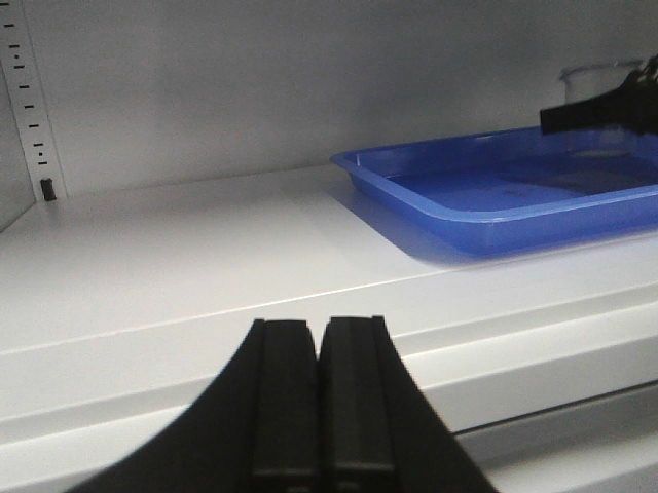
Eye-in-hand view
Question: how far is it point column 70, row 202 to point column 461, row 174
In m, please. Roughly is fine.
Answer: Roughly 0.41 metres in a straight line.

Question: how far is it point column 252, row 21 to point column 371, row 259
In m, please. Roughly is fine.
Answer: Roughly 0.36 metres in a straight line.

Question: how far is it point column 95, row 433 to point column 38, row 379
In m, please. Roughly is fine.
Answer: Roughly 0.05 metres in a straight line.

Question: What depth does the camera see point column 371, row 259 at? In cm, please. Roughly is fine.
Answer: Point column 371, row 259 sits about 32 centimetres away.

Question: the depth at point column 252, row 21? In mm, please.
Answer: Maybe 561 millimetres.

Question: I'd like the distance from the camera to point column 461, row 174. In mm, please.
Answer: Somewhere near 506 millimetres.

